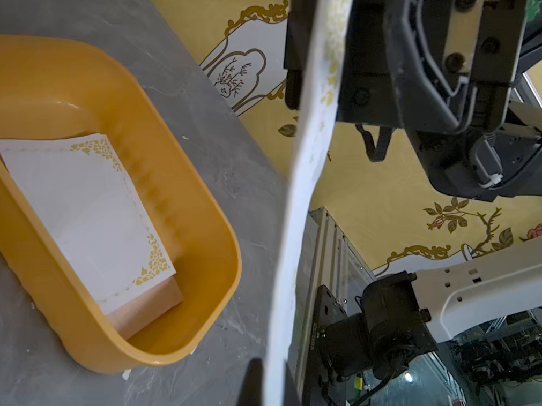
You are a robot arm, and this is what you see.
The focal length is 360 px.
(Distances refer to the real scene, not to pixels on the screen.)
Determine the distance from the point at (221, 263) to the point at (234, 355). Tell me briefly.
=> About 9.5 cm.
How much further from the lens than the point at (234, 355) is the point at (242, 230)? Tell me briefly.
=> It's 11.3 cm farther away.
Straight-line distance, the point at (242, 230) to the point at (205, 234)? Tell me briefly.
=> I'd say 13.5 cm.
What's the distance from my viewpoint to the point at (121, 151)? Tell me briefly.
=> That's 34.8 cm.
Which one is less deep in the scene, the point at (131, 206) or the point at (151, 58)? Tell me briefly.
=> Should be the point at (131, 206).
